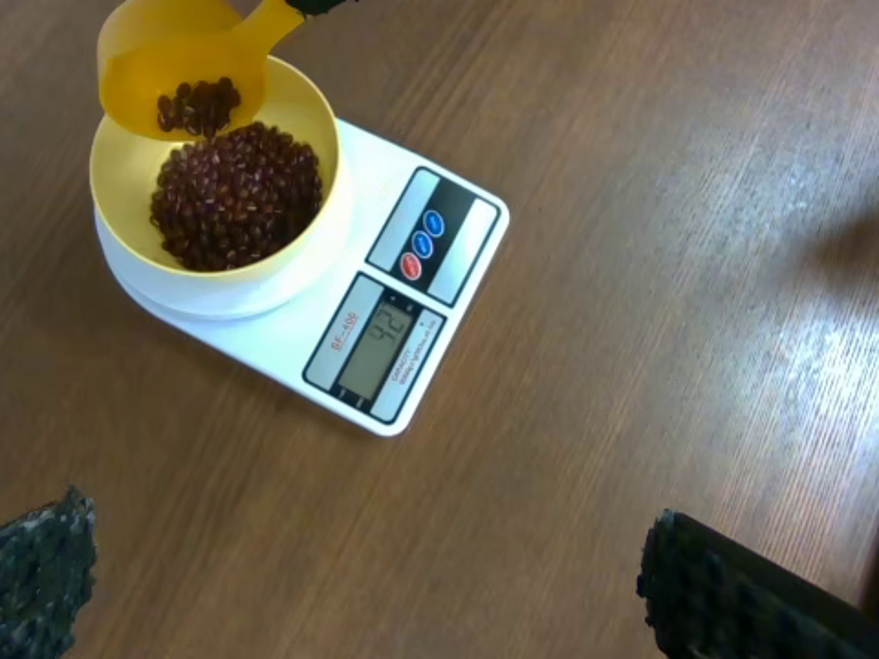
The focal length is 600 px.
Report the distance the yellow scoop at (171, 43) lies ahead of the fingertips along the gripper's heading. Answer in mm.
168 mm

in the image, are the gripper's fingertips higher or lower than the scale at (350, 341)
Lower

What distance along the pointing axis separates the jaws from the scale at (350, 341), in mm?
217 mm

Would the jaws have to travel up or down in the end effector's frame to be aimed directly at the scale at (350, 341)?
Down

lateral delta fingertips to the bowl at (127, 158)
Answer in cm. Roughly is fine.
13 cm to the left

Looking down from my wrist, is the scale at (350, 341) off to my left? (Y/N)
Y

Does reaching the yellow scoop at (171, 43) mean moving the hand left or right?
Left

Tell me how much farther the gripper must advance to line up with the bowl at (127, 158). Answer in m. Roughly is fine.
0.24 m

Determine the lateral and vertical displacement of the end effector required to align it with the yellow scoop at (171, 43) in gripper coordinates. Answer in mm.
75 mm to the left / 72 mm up

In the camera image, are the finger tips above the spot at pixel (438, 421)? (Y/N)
N

